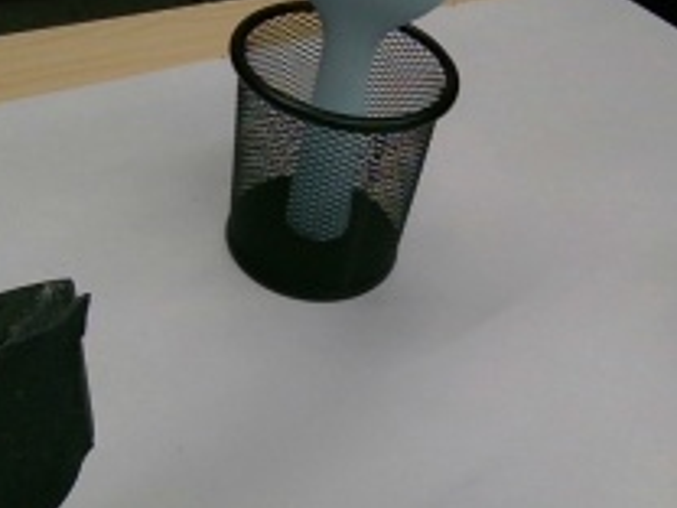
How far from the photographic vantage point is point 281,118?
0.861ft

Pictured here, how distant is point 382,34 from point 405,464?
0.164m

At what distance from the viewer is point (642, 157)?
0.453 meters

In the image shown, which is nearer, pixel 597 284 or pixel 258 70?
pixel 258 70

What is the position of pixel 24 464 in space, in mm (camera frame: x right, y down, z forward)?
(-32, 21, 72)

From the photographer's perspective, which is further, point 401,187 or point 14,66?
point 14,66

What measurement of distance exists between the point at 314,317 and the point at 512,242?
12.3 cm

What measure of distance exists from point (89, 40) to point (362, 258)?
0.278m

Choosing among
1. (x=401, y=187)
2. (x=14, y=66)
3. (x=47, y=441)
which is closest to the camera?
(x=47, y=441)

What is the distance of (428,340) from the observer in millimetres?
314

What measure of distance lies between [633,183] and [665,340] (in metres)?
0.127

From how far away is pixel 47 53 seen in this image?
1.515 ft

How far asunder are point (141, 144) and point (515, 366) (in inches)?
8.73

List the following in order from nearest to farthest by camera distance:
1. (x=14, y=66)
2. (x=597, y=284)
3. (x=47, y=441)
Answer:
(x=47, y=441) → (x=597, y=284) → (x=14, y=66)

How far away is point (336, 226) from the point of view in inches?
11.49

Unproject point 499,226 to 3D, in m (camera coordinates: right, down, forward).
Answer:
(0.087, -0.015, 0.380)

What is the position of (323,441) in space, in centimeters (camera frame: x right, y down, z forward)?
(-0.5, 7.2, 26.9)

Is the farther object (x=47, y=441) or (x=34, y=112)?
(x=34, y=112)

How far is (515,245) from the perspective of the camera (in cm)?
37.0

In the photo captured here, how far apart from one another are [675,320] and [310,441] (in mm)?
204

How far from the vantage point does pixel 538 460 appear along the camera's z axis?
0.910ft

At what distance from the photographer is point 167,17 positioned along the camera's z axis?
520 millimetres

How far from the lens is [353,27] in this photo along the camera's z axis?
26.9cm
